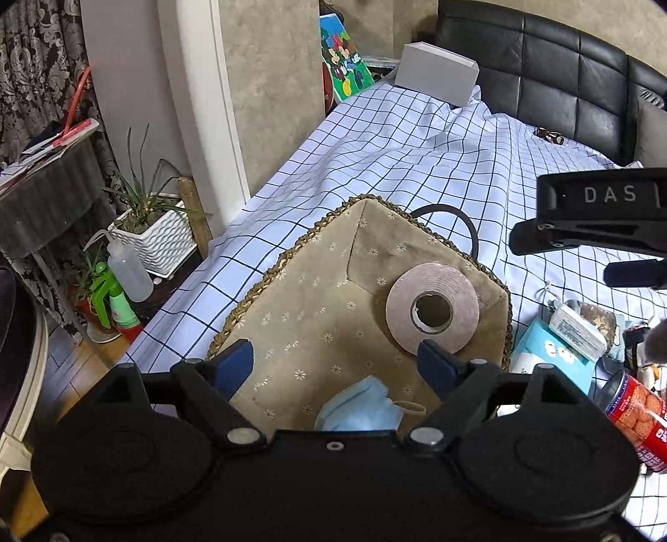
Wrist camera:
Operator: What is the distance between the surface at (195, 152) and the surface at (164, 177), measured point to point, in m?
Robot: About 0.138 m, straight-line.
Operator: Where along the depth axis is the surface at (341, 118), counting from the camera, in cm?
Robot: Approximately 67.1 cm.
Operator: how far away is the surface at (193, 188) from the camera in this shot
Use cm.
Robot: Maybe 48.6 cm.
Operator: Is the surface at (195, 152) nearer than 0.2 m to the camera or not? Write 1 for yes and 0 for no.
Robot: 0
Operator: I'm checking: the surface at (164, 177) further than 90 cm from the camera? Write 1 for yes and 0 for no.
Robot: 0
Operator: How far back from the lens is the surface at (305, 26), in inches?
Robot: Around 20.0 in.
